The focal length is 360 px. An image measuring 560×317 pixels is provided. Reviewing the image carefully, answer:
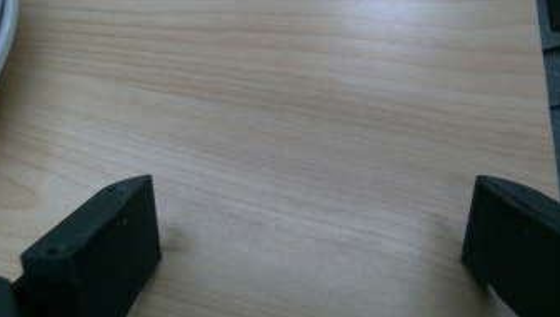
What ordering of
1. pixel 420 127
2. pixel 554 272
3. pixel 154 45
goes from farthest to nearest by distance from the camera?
1. pixel 154 45
2. pixel 420 127
3. pixel 554 272

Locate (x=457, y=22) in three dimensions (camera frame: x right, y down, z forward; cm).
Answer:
(7.0, -5.3, 14.4)

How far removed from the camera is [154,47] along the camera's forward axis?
5.46 inches

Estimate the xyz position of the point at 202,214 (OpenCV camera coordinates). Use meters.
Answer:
(-0.023, 0.016, 0.105)

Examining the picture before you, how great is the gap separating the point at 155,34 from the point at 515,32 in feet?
0.458

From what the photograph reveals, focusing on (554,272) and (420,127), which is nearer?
(554,272)

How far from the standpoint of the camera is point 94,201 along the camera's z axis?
0.073 m

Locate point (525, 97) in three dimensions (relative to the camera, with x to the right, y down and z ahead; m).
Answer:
(0.085, -0.021, 0.125)

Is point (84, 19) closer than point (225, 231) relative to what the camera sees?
No

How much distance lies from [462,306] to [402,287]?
15 millimetres

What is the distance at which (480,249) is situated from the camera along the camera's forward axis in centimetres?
8.1

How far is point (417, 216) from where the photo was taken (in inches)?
4.08

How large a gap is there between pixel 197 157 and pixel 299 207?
0.118 feet

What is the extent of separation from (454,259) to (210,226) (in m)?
0.068

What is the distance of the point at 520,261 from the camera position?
0.069 meters

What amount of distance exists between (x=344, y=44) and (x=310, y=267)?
3.35 inches

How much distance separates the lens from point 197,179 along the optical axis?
111 millimetres

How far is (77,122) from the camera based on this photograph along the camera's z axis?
12.2 cm

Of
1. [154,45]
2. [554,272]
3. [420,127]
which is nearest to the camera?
[554,272]

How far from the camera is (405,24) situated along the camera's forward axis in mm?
143

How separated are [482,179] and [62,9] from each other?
165 millimetres

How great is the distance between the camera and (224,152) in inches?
4.53

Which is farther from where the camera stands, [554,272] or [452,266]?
[452,266]
